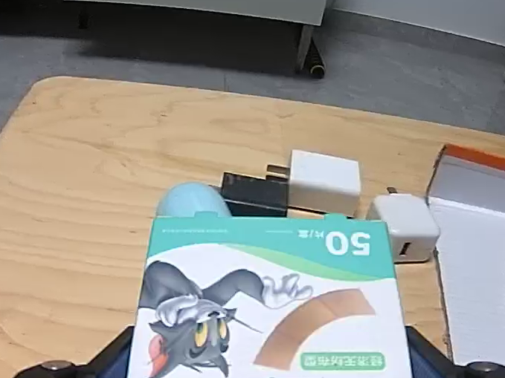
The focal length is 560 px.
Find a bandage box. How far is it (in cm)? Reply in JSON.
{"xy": [270, 358], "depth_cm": 12.4}
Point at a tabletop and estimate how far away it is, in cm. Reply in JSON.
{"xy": [66, 180], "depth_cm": 35.9}
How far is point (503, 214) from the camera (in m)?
0.411
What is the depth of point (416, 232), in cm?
34.0
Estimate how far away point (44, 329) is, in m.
0.267
